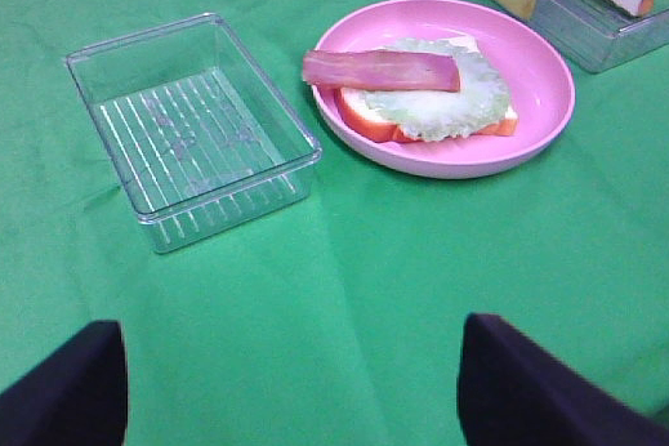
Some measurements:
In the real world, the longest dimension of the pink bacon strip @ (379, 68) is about 0.123 meters.
